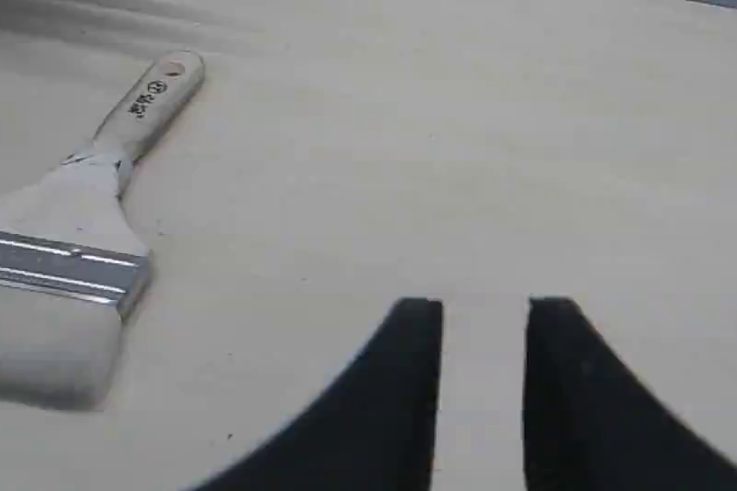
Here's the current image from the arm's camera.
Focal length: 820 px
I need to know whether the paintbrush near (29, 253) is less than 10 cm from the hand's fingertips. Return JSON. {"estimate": false}
